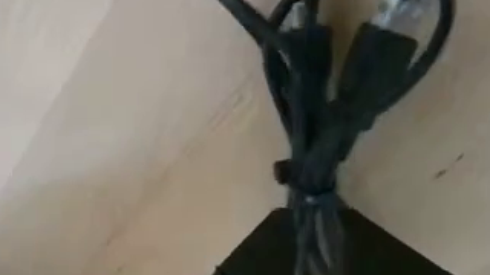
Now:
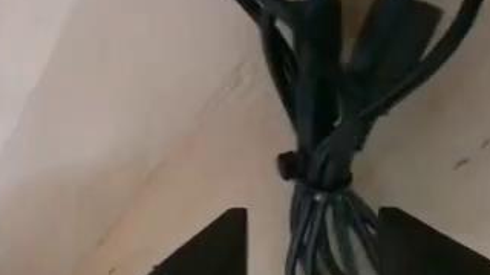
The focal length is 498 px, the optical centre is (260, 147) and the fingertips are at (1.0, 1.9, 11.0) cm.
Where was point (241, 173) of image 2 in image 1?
[243, 177]
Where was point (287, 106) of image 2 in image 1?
[284, 120]
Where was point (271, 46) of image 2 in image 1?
[270, 71]
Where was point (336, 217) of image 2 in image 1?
[324, 220]
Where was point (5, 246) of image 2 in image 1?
[19, 245]
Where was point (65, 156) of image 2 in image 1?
[81, 160]
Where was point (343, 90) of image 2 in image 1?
[330, 106]
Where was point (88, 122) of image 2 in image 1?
[104, 130]
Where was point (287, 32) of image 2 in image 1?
[285, 57]
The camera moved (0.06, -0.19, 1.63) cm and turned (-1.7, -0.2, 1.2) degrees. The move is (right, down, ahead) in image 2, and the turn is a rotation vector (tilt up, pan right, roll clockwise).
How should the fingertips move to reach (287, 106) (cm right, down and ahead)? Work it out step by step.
In image 1: (284, 120)
Lens distortion: small
Without the rotation = (284, 120) rotated by (1.7, 0.2, -1.2) degrees = (285, 105)
Parallax in x = 285 - 287 = -2 px, too small to triangulate
Depth: about 11.9 cm
Right of the camera = (x - centre x) * depth / focal length = (287 - 260) * 11.9 / 498 = 0.6 cm
Down from the camera = (y - centre y) * depth / focal length = (106 - 147) * 11.9 / 498 = -1.0 cm
From the fingertips = (right, down, depth) - fingertips = (0.6, -1.0, 11.9) - (1.0, 1.9, 11.0) = (-0.4, -2.9, 0.9) cm
Would closing now pinch that exact spot? no
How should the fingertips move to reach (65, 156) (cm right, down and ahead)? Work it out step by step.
In image 1: (81, 160)
Lens distortion: small
Without the rotation = (81, 160) rotated by (1.7, 0.2, -1.2) degrees = (83, 149)
Parallax in x = 83 - 65 = 18 px
Pixels from centre = 83 - 260 = -177 px
Depth = (focal length * move right - pixels from centre * move ahead) / parallax = (498 * 0.06 - (-177) * 1.63) / 18 = (29.88 - (-288.51)) / 18 = 318.39 / 18 = 17.7 cm
Right of the camera = (x - centre x) * depth / focal length = (65 - 260) * 17.7 / 498 = -6.9 cm
Down from the camera = (y - centre y) * depth / focal length = (156 - 147) * 17.7 / 498 = 0.3 cm
From the fingertips = (right, down, depth) - fingertips = (-6.9, 0.3, 17.7) - (1.0, 1.9, 11.0) = (-7.9, -1.6, 6.7) cm
Would closing now pinch that exact spot? no
